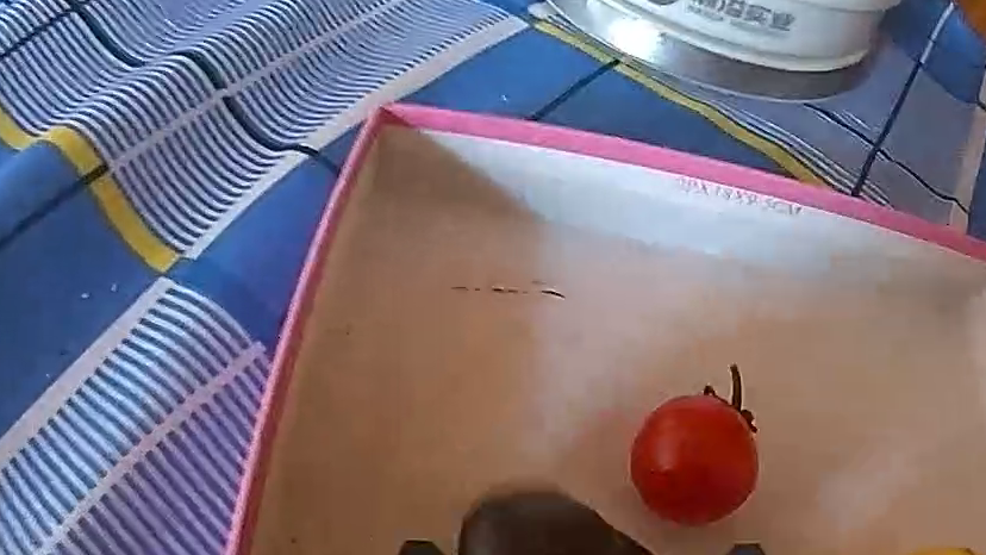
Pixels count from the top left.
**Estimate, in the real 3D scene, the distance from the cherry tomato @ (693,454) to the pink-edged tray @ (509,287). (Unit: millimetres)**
63

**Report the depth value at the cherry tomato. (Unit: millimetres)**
138

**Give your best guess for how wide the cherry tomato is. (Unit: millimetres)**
26

